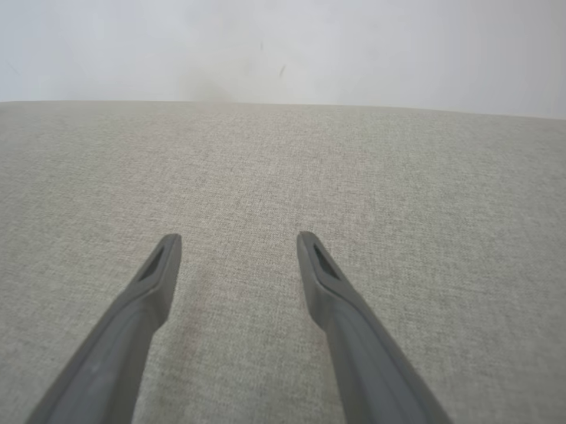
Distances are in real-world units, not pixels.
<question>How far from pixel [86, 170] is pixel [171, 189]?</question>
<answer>Around 0.074 m, point to point.</answer>
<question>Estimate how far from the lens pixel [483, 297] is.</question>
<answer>Somewhere near 0.120 m.</answer>
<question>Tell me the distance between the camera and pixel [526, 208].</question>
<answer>It's about 0.165 m away.</answer>
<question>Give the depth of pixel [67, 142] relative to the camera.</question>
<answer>The depth is 0.227 m.</answer>
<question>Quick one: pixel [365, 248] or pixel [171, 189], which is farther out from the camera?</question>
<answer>The farther one is pixel [171, 189].</answer>
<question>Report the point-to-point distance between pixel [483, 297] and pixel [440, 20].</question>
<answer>Around 0.411 m, point to point.</answer>
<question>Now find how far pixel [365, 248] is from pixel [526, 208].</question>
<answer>0.097 m</answer>
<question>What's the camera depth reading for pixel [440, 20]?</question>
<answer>Roughly 0.398 m from the viewpoint.</answer>
